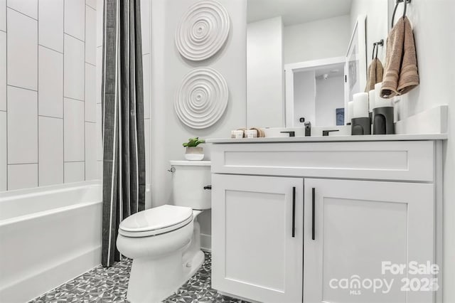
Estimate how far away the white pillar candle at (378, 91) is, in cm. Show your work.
Endpoints: (381, 82), (381, 107)
Real size ≈ 13.3 cm
Size in pixels = 107 − 82 = 25 px
Focal length ≈ 230 px
Distance from the camera = focal length × real size ÷ size in pixels = 230 × 13.3 ÷ 25 = 122.4 cm
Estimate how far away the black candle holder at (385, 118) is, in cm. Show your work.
Endpoints: (383, 106), (383, 134)
Real size ≈ 13.3 cm
Size in pixels = 134 − 106 = 28 px
Distance from the camera = focal length × real size ÷ size in pixels = 230 × 13.3 ÷ 28 = 109.2 cm
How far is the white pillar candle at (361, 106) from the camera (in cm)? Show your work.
Endpoints: (360, 92), (360, 117)
Real size ≈ 14.2 cm
Size in pixels = 117 − 92 = 25 px
Distance from the camera = focal length × real size ÷ size in pixels = 230 × 14.2 ÷ 25 = 130.6 cm
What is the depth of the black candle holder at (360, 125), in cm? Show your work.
Endpoints: (350, 125), (371, 125)
Real size ≈ 10.5 cm
Size in pixels = 371 − 350 = 21 px
Distance from the camera = focal length × real size ÷ size in pixels = 230 × 10.5 ÷ 21 = 115.0 cm
